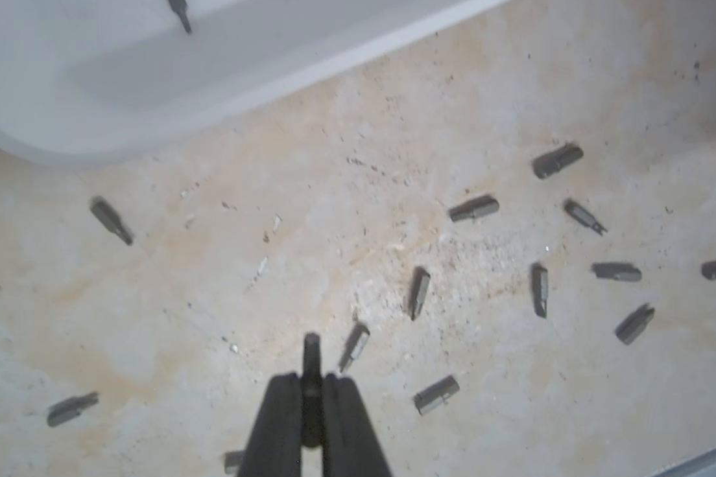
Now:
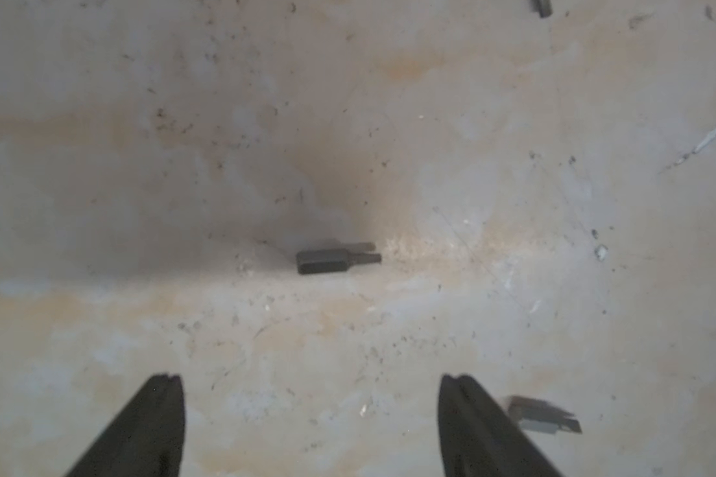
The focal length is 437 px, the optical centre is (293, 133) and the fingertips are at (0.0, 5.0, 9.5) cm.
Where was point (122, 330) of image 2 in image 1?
out of view
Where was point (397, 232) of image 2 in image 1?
[106, 380]
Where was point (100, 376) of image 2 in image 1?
out of view
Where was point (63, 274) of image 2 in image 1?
out of view
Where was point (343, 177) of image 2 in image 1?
[61, 362]
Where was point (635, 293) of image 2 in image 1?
[269, 363]
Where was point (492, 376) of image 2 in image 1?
[204, 445]
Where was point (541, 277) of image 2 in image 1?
[205, 374]
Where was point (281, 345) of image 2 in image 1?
[64, 471]
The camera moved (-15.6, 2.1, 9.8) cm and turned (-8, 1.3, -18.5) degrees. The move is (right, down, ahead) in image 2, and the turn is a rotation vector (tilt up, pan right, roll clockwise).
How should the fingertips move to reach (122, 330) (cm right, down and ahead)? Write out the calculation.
Match in image 1: out of view, so can't triangulate
Depth by eye: about 13.1 cm
Right of the camera: about -5.2 cm
Down from the camera: about 5.5 cm
From the fingertips = (right, down, depth) - fingertips = (-5.2, 5.5, 13.1) - (0.0, 5.0, 9.5) = (-5.2, 0.5, 3.6) cm
Between the fingers? no
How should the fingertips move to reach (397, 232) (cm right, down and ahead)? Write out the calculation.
Match in image 1: (106, 380)
Lens distortion: small
With the camera's turn undone = (106, 380) rotated by (8, -1.3, 18.5) degrees = (49, 240)
Disparity in x = 49 - 397 = -348 px
Pixels from centre = 49 - 293 = -244 px
Depth = (focal length * move right - pixels from centre * move ahead) / disparity = (437 * (-15.6) - (-244) * 9.8) / (-348) = (-6817.2 - (-2391.2)) / (-348) = -4426 / (-348) = 12.7 cm
Right of the camera: about 3.0 cm
Down from the camera: about 2.7 cm
From the fingertips = (right, down, depth) - fingertips = (3.0, 2.7, 12.7) - (0.0, 5.0, 9.5) = (3.0, -2.3, 3.2) cm
Between the fingers? no
